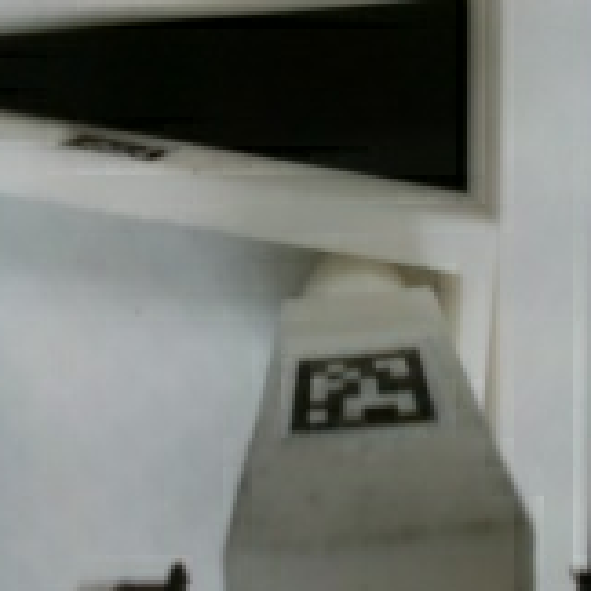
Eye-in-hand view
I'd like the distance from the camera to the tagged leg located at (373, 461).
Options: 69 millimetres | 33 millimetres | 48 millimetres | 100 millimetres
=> 69 millimetres
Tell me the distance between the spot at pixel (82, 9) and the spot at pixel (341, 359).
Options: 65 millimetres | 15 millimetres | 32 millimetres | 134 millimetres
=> 65 millimetres
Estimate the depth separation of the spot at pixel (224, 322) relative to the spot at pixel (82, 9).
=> 31 millimetres
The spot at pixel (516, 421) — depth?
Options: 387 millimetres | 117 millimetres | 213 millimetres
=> 117 millimetres
